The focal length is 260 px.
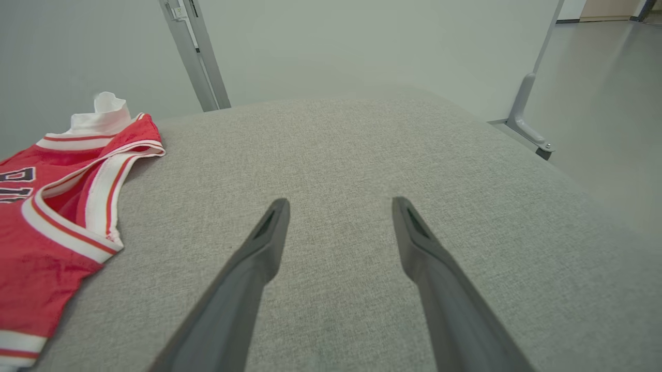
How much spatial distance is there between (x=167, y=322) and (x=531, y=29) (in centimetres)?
107.6

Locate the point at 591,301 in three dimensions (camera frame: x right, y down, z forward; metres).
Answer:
(0.175, 0.078, 0.160)

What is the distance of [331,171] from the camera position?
25.7 centimetres

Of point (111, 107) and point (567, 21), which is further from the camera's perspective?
point (567, 21)

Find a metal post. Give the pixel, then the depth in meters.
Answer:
(194,51), 0.599 meters

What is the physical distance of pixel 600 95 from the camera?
1.186m

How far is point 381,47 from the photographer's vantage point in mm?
686

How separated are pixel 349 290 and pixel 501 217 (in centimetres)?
14.3

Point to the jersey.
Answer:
(51, 207)

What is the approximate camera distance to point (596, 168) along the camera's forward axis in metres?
0.818

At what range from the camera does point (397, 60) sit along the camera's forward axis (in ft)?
2.352

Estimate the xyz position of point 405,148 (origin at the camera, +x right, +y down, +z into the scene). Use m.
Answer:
(0.085, -0.041, 0.286)

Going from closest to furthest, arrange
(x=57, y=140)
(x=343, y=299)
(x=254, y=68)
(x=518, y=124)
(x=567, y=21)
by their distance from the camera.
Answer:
(x=343, y=299), (x=57, y=140), (x=254, y=68), (x=518, y=124), (x=567, y=21)

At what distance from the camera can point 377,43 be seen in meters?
0.678

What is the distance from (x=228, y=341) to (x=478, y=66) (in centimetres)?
96.1

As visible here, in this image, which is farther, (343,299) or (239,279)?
(343,299)

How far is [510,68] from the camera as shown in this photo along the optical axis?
812mm

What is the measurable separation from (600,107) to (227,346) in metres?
1.695

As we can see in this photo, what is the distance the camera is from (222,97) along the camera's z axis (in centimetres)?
68.4
